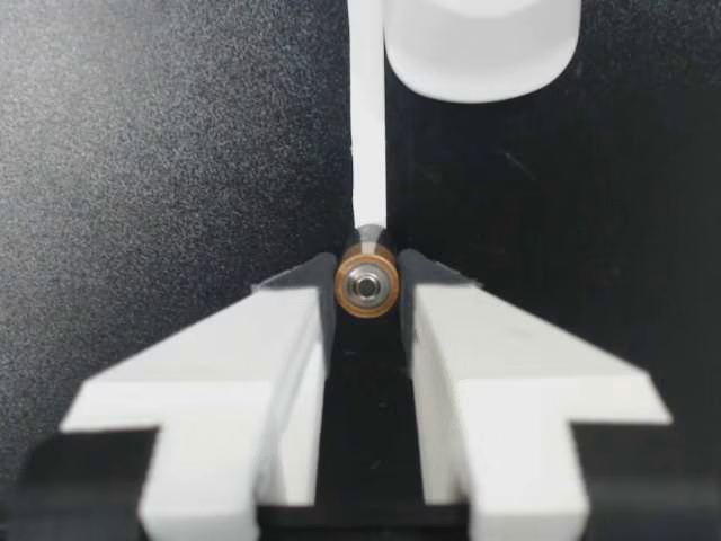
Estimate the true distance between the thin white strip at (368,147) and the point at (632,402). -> 0.138 m or so.
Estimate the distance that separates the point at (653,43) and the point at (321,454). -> It's about 0.145 m.
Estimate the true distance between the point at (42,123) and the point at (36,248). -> 0.035 m or so.
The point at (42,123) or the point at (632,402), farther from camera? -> the point at (42,123)
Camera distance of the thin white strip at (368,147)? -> Estimated at 0.192 m.
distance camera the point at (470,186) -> Somewhere near 0.195 m.
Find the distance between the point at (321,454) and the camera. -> 0.211 m from the camera.
